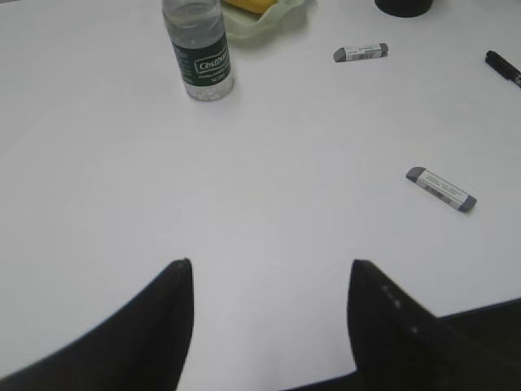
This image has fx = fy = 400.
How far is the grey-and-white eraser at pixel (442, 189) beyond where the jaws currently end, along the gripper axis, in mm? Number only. 256
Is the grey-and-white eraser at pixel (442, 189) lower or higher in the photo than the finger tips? higher
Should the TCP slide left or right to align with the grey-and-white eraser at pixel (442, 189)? right
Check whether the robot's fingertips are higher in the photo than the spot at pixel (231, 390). yes
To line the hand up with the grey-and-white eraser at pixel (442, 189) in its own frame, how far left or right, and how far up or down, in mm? right: 169, down: 73
